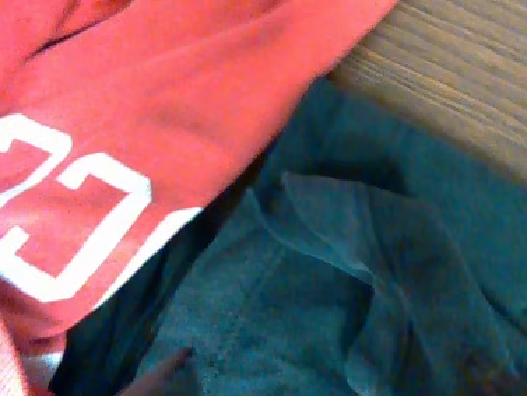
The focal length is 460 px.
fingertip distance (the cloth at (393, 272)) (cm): 4.0
